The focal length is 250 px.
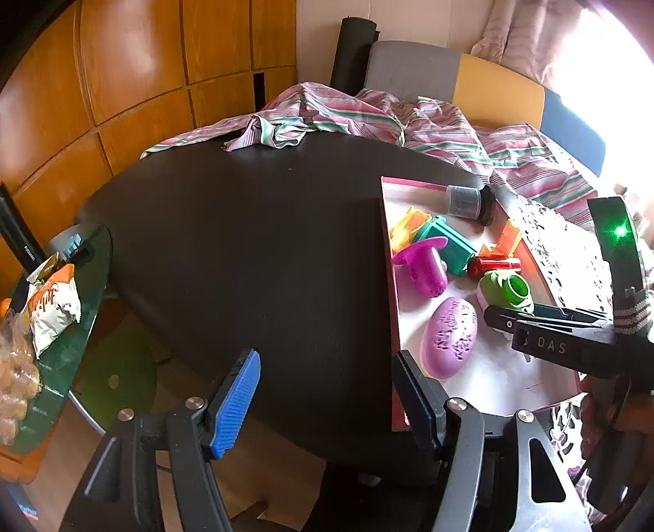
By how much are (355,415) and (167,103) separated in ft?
3.38

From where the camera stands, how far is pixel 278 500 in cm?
53.7

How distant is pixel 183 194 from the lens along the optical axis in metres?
0.36

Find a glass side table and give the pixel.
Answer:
[75, 355]

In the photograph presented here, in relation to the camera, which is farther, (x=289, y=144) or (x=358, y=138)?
(x=358, y=138)

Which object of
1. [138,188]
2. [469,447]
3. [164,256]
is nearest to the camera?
[469,447]

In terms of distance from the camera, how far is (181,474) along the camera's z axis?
4.2cm

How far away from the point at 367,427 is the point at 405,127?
0.77 m

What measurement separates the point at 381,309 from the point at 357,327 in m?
0.03

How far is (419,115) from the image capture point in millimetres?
613

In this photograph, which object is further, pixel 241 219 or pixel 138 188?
pixel 138 188

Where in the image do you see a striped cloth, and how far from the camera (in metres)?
[368,119], 0.566 metres

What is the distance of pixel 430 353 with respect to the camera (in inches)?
6.59

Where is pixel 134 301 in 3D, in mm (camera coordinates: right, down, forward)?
(-216, 18, 225)

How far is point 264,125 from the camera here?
460 mm

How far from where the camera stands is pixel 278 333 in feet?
0.68

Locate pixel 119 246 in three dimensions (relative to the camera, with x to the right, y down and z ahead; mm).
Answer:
(-313, -61, 284)

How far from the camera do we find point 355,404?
17.2 centimetres

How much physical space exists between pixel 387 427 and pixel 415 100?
992 mm

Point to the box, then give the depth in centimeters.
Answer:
(388, 262), 22.9 centimeters
